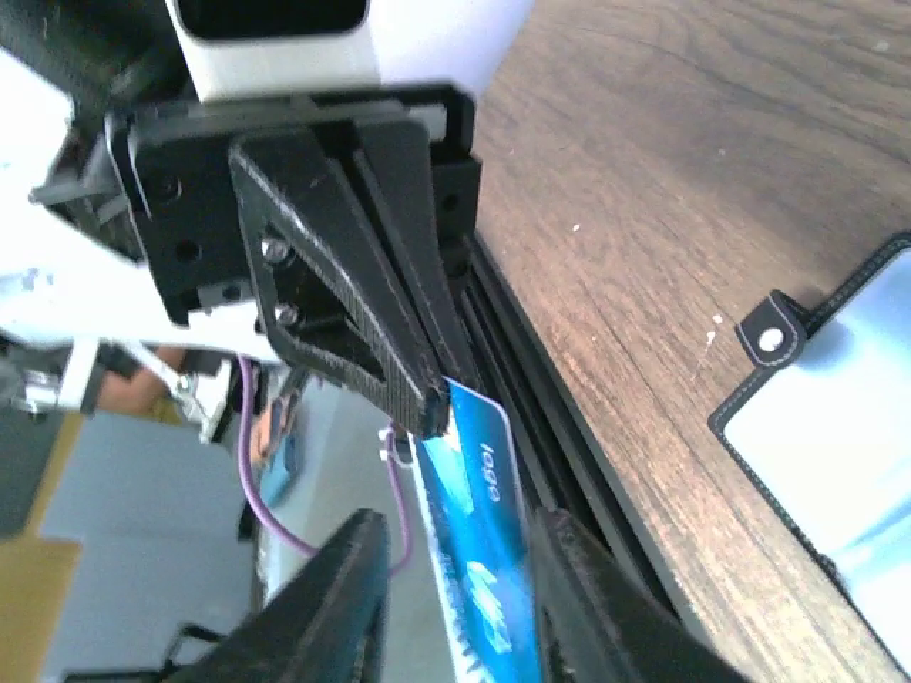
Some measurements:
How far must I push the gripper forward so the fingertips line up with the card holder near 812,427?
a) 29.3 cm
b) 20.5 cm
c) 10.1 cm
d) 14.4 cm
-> c) 10.1 cm
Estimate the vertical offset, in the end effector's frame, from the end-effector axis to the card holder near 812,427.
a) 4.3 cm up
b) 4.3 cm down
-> b) 4.3 cm down
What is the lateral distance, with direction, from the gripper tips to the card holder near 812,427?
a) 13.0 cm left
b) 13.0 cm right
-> b) 13.0 cm right
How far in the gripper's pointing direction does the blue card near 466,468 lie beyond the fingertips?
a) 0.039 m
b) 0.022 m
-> b) 0.022 m
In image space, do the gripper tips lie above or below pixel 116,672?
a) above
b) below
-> a) above
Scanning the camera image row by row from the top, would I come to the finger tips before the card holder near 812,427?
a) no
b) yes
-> a) no
